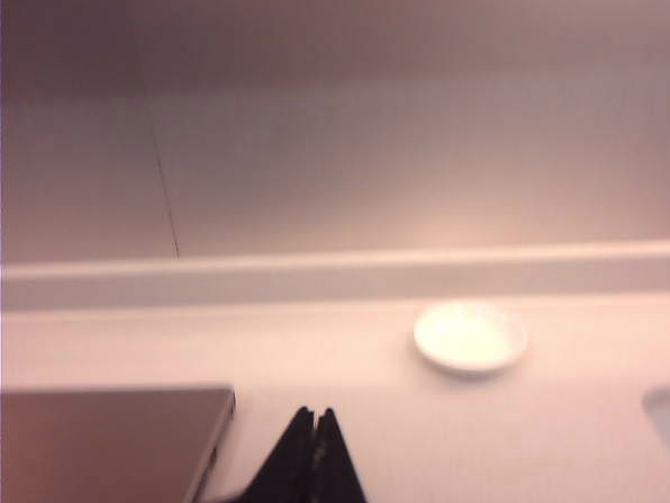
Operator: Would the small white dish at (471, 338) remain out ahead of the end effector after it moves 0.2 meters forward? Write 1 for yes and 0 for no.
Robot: 1
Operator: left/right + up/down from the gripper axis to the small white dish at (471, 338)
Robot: right 10.4 centimeters; down 26.2 centimeters
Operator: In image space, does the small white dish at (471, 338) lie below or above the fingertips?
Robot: above
